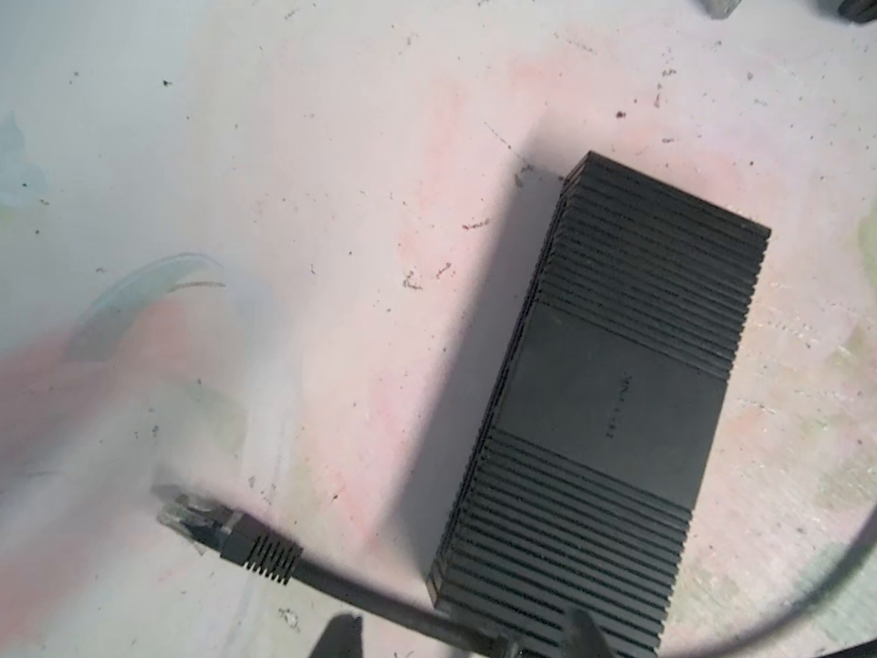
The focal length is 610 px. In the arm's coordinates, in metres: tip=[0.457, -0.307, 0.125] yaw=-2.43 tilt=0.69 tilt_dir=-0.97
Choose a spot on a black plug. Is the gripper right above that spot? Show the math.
Black plug: pixel (224, 532)
Going straight down, the gripper lands at: (417, 527)
Gap right in the picture ≈ -0.061 m
Gap up in the picture ≈ 0.001 m
Picture right, in the arm's axes = (cos(yaw), sin(yaw)) = (cos(-2.43), sin(-2.43)) = (-0.757, -0.653)
Picture up, in the arm's axes = (-sin(yaw), cos(yaw)) = (0.653, -0.757)
Move = gap right · picture right + gap up · picture up = -0.061 · (-0.757, -0.653) + 0.001 · (0.653, -0.757) = (0.047, 0.039) m
Goal = tip + move = (0.457, -0.307) + (0.047, 0.039) = (0.504, -0.268) m
Distance to move = √(0.047² + 0.039²) = 0.061 m
Lined up (within 0.02 m)? 0.061 ≥ 0.02, so no
